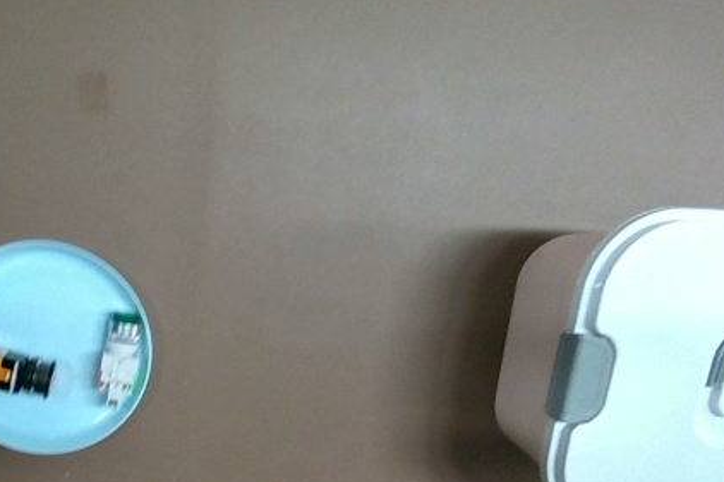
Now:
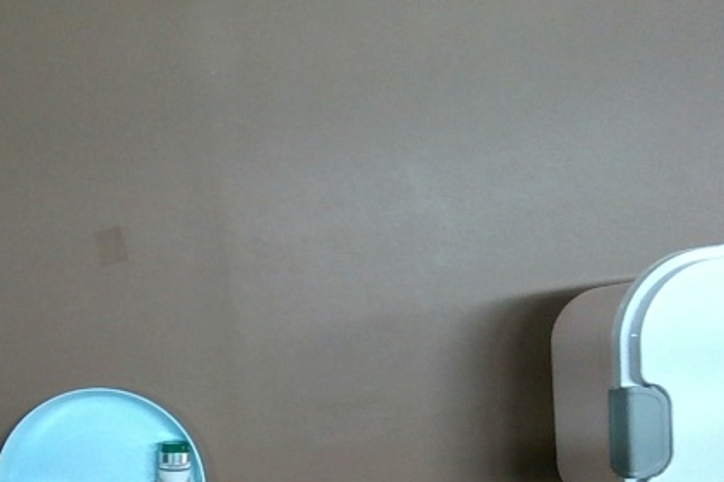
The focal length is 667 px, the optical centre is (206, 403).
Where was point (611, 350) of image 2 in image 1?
[573, 296]
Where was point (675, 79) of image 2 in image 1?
[706, 27]
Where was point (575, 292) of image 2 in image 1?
[551, 235]
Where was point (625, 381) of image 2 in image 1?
[579, 328]
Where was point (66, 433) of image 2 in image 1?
[16, 285]
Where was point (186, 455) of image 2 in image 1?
[136, 328]
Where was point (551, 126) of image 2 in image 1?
[571, 53]
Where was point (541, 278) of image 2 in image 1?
[522, 214]
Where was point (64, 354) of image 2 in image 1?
[26, 201]
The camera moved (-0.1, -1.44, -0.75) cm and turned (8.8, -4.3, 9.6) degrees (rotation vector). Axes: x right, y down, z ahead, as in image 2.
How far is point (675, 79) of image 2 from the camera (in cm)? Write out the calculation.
In image 1: (706, 27)
Lens distortion: small
Corrected for the turn = (706, 27) rotated by (-8.8, 4.3, -9.6) degrees = (682, 58)
Parallax in y = 58 − 79 = -21 px
Pixels from centre = 58 − 403 = -345 px
Depth = (focal length × move down − pixels from centre × move ahead) / parallax = (667 × (-1.44) − (-345) × (-0.75)) / (-21) = (-960.48 − 258.75) / (-21) = -1219.23 / (-21) = 58.1 cm
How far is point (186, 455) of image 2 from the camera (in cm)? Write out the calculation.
In image 1: (136, 328)
Lens distortion: small
Corrected for the turn = (136, 328) rotated by (-8.8, 4.3, -9.6) degrees = (183, 439)
Parallax in y = 439 − 455 = -16 px
Pixels from centre = 439 − 403 = 36 px
Depth = (focal length × move down − pixels from centre × move ahead) / parallax = (667 × (-1.44) − 36 × (-0.75)) / (-16) = (-960.48 − (-27)) / (-16) = -933.48 / (-16) = 58.3 cm
